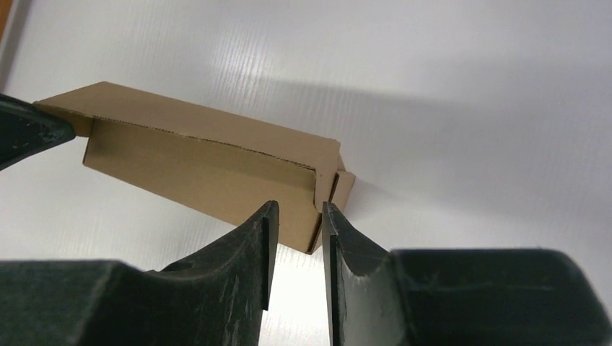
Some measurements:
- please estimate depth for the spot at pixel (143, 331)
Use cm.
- 4.0 cm
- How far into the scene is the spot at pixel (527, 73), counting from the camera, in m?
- 0.242 m
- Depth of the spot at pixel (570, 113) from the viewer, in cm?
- 23.4 cm
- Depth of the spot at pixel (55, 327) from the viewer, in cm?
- 3.0 cm
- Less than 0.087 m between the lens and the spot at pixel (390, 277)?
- yes
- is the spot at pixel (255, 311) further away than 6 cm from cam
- yes
